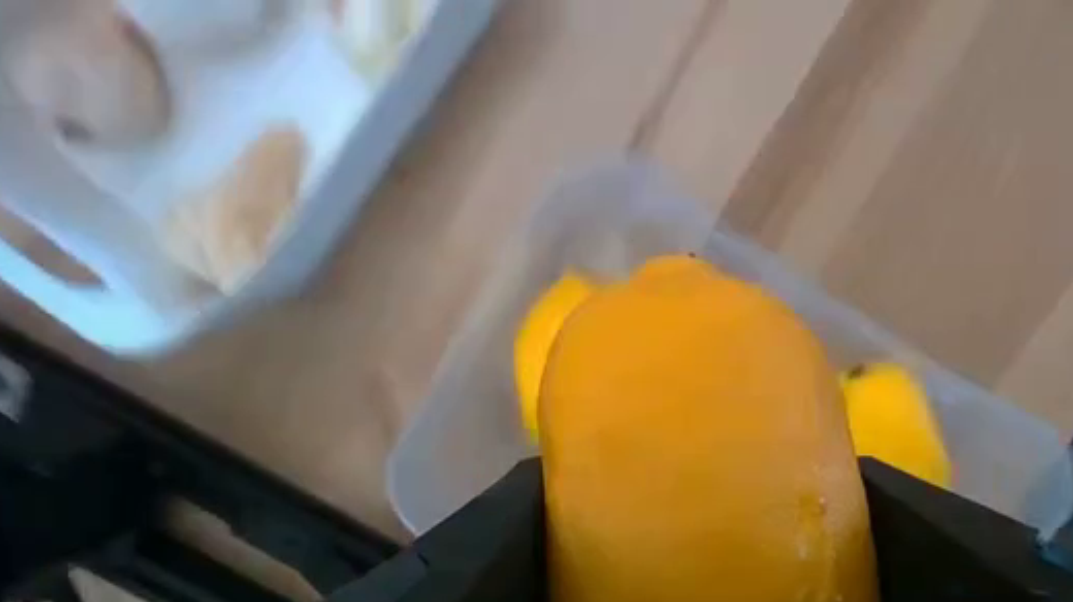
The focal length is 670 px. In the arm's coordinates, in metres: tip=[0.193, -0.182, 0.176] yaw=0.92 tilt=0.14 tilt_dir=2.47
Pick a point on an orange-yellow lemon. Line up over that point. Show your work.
Orange-yellow lemon: at (704, 495)
Spot straight below the gripper: (696, 494)
Offset right in the image ≈ -0.001 m
Offset up in the image ≈ 0.009 m
Image right, in the arm's axes = (cos(yaw), sin(yaw)) = (cos(0.92), sin(0.92)) = (0.606, 0.796)
Image up, in the arm's axes = (-sin(yaw), cos(yaw)) = (-0.796, 0.606)
Move = offset right × image right + offset up × image up = -0.001 × (0.606, 0.796) + 0.009 × (-0.796, 0.606) = (-0.008, 0.005) m
New position = tip + move = (0.193, -0.182) + (-0.008, 0.005) = (0.185, -0.177) m
Distance to move = √((-0.008)² + 0.005²) = 0.009 m
Already lined up (within 0.02 m)? 0.009 < 0.02, so yes
